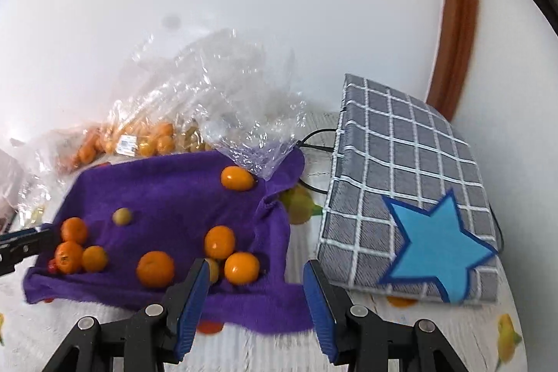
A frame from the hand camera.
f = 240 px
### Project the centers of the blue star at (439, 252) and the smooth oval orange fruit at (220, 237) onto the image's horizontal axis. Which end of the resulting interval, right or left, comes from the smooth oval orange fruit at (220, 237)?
Left.

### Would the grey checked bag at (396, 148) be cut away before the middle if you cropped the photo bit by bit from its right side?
Yes.

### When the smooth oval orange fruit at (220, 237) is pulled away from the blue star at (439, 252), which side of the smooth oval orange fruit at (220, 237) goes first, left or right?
Left.

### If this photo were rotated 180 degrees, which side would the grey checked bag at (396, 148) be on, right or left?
Left.

